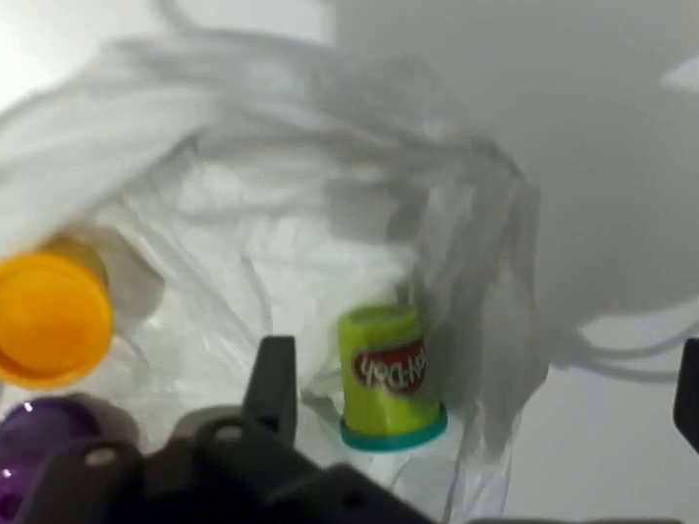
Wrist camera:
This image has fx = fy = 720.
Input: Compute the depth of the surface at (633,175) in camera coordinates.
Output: 358 mm
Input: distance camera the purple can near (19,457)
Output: 275 mm
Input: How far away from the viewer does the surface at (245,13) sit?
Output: 297 mm
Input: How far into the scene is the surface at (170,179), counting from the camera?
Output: 299 mm
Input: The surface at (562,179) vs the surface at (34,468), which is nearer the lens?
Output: the surface at (34,468)
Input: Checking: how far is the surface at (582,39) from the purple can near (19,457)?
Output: 298 mm
